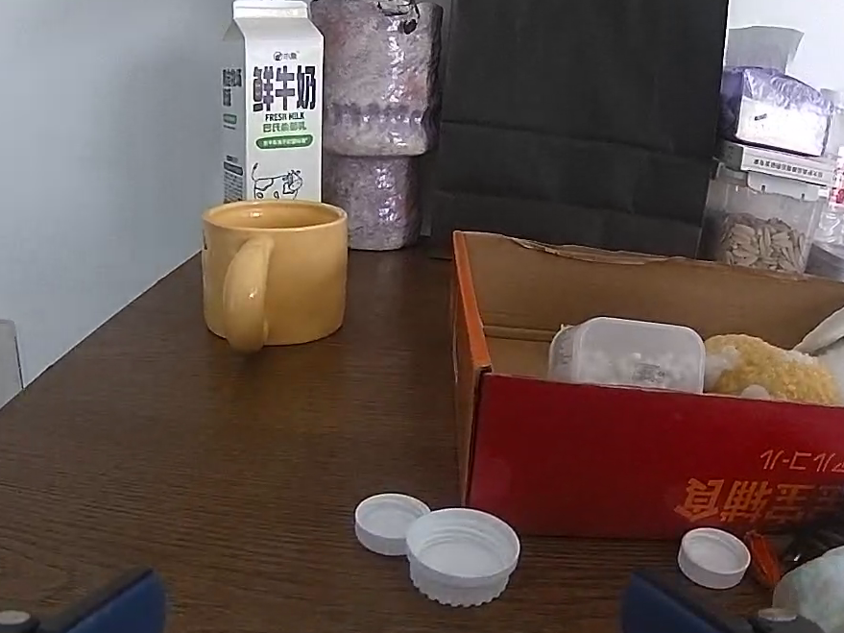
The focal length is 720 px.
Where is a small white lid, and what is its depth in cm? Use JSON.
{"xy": [715, 560], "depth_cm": 25.6}
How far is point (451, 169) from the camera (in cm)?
62.7
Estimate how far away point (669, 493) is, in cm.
26.6
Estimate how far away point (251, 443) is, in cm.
33.9
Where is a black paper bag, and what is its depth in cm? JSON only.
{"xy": [588, 44], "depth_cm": 56.6}
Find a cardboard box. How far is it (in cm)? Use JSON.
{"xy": [561, 460], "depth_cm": 26.2}
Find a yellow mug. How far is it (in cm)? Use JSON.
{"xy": [273, 260], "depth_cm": 41.6}
